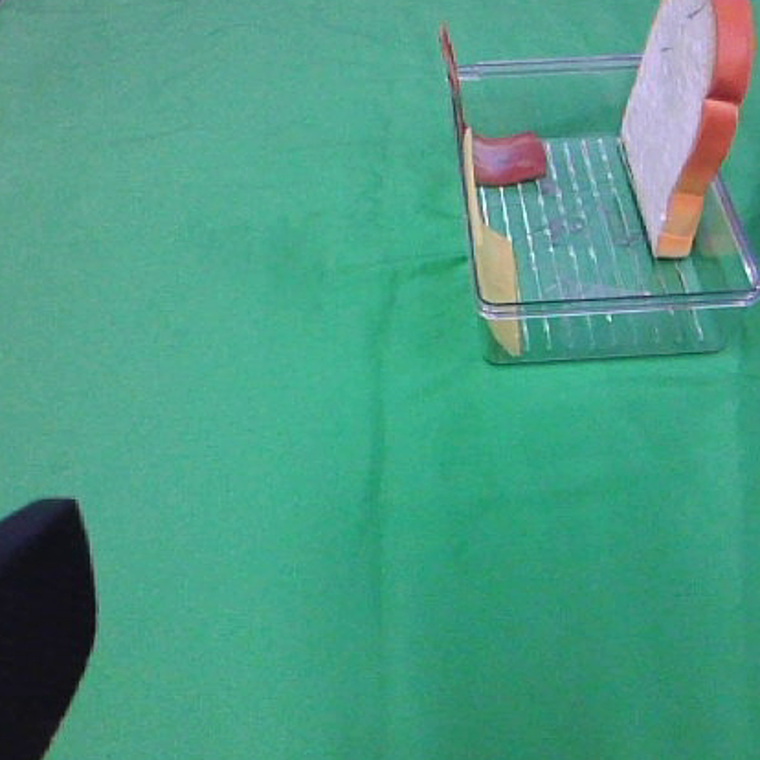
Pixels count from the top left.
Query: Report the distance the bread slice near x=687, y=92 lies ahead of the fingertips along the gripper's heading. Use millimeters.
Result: 343 millimeters
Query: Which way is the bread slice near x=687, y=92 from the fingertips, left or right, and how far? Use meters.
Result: 0.119 meters right
